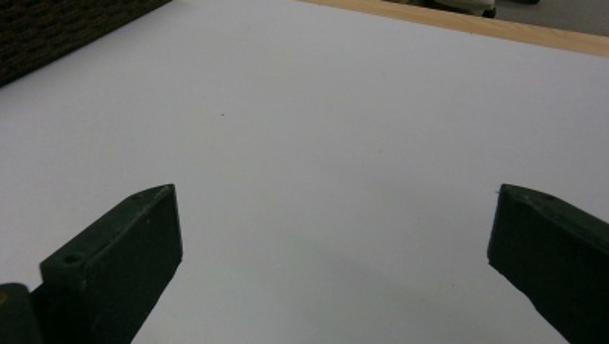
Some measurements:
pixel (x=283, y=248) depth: 0.205 meters.
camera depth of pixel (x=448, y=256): 0.194 meters.
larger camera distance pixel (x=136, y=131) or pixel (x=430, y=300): Pixel (x=136, y=131).
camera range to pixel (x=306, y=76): 0.333 meters.
